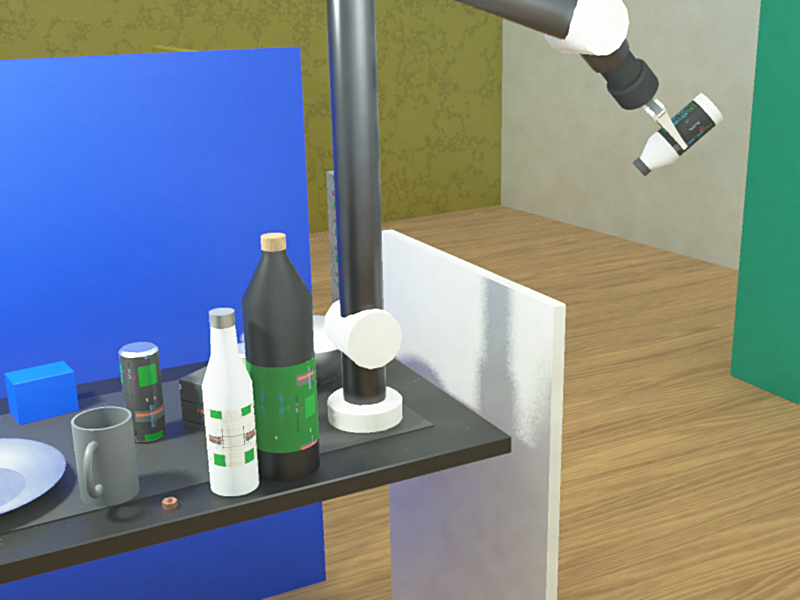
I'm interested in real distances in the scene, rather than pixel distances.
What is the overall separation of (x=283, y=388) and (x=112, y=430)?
0.688 ft

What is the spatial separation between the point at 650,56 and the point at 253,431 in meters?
4.116

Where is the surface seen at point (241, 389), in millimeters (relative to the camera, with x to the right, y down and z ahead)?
(-191, 108, 1201)

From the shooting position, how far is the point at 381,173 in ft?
18.500

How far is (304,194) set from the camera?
197.6 cm

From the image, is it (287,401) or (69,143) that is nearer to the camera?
(287,401)

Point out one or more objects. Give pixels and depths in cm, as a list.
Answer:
- can (143, 390): 135.9 cm
- bottle (281, 365): 122.2 cm

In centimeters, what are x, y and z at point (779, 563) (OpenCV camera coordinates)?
(86.5, 60.1, 226.6)

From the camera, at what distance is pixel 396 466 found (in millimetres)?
1314

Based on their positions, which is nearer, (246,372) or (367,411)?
(246,372)

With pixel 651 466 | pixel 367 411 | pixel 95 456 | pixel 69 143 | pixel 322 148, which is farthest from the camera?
pixel 322 148

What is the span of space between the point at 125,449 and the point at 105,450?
2.6cm

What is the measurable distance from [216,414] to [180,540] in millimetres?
943

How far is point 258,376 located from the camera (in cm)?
123.3

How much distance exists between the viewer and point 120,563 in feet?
6.553

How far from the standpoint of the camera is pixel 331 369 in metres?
1.530

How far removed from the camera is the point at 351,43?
49.62 inches

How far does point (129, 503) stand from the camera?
1226 mm
